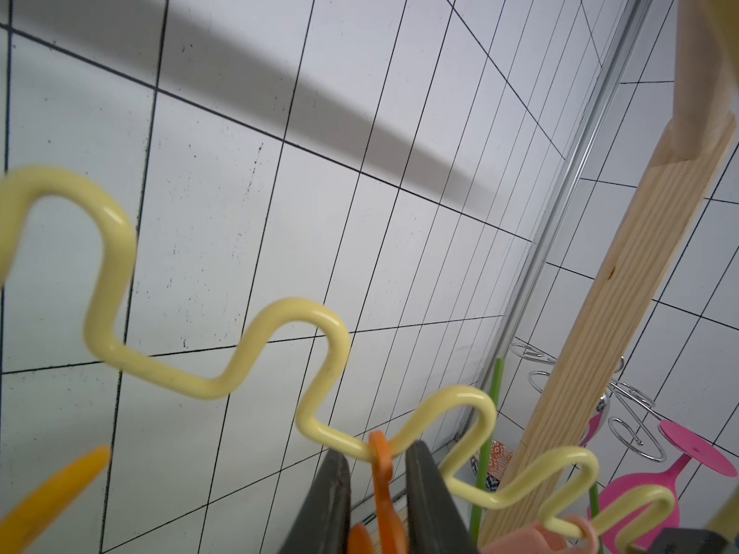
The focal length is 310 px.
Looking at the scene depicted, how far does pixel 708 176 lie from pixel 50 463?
0.520 meters

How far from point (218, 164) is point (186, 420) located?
0.619ft

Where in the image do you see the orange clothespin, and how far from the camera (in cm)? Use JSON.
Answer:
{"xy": [384, 484], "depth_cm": 8.5}

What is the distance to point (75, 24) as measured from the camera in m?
0.143

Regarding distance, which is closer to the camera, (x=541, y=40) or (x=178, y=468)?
(x=178, y=468)

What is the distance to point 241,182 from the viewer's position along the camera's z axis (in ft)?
0.702

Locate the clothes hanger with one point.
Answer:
[196, 388]

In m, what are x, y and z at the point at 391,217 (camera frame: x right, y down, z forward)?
(0.024, -0.059, 0.326)

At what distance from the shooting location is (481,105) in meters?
0.362

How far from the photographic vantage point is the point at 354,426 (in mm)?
420

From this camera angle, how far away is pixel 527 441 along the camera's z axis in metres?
0.338

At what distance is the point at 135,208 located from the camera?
18.1cm

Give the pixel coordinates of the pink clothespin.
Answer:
(536, 539)

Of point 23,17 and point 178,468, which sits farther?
point 178,468

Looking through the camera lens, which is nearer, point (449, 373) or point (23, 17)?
point (23, 17)

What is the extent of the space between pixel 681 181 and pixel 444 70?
0.227 meters

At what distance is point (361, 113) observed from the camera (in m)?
0.258

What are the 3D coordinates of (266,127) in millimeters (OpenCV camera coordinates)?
(-70, -95, 212)

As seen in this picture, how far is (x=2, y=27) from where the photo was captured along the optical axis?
131 mm

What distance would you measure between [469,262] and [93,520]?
1.554 ft
